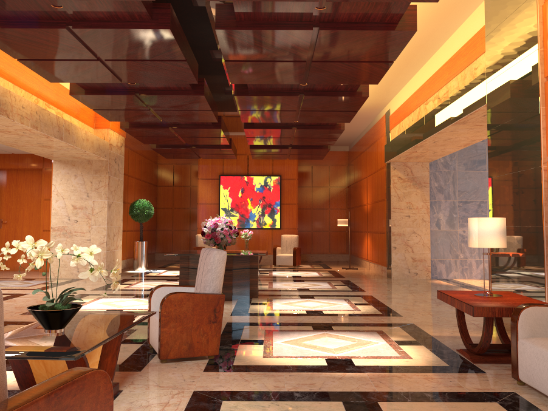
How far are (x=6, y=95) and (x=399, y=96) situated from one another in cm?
780

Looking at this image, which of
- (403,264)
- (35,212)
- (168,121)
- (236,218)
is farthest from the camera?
(236,218)

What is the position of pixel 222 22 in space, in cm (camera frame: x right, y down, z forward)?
(-56, -197, 572)

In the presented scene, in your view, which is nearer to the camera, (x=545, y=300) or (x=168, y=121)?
(x=545, y=300)

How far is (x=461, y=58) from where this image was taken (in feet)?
25.7

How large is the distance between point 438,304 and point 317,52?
438 centimetres

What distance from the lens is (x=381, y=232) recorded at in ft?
44.4

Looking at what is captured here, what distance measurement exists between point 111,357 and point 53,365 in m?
0.57

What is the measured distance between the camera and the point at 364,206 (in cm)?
1603

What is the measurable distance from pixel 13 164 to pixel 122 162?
2.86 m

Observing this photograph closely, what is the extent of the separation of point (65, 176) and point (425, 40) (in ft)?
28.2

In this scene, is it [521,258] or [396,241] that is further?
[396,241]

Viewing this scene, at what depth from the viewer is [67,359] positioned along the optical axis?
279 cm

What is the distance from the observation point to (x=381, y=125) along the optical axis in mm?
13674

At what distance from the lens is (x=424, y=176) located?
41.5 ft

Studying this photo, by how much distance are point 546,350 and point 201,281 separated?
2885 mm

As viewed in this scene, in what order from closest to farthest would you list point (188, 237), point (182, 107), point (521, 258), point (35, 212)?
point (521, 258) → point (182, 107) → point (35, 212) → point (188, 237)

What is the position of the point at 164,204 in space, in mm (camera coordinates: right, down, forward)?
(-3969, -47, 19491)

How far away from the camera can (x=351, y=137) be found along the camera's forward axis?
17.8m

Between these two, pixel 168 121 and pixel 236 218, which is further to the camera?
pixel 236 218

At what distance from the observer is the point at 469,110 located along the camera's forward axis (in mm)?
7289

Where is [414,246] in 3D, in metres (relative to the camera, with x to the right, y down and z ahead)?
(3.26, 0.96, 12.56)

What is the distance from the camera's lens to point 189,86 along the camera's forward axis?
8403 millimetres
